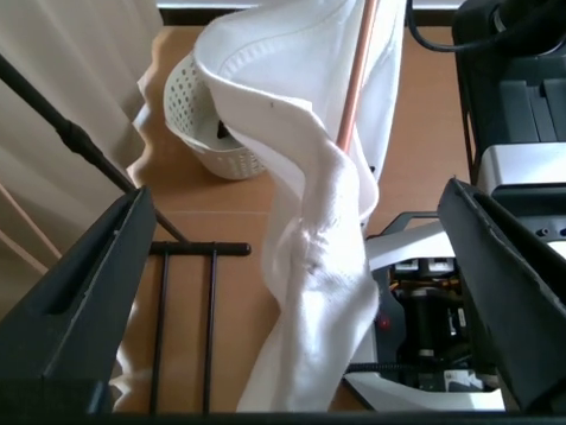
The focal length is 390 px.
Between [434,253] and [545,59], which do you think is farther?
[434,253]

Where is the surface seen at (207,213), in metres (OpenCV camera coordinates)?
(-0.267, 0.002, 1.341)

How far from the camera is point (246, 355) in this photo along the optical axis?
46.53 inches

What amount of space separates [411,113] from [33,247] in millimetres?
1269

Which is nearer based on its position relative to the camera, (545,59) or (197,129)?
(545,59)

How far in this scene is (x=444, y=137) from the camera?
1406mm

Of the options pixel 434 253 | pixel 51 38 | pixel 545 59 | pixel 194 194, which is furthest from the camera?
pixel 194 194

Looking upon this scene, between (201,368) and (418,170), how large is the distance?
0.980 m

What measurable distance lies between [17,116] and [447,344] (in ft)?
3.554

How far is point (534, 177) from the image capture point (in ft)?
1.427

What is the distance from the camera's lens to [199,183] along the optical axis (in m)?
1.377

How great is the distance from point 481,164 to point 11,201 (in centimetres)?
76.2

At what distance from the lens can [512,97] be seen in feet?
1.536

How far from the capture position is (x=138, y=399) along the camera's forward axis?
1155 mm

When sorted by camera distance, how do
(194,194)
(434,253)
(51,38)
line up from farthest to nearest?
1. (194,194)
2. (434,253)
3. (51,38)

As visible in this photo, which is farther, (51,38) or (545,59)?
(51,38)

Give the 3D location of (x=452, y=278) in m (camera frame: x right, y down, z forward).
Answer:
(0.465, 0.181, 1.073)

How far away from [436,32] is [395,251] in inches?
39.51

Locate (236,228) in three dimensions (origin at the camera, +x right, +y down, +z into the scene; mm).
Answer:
(-161, 54, 1323)

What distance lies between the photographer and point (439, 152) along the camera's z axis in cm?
138.7

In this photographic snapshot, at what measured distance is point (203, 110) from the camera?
1.321 meters

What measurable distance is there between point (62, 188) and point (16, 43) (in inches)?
12.29

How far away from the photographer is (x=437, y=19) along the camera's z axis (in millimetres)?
1525
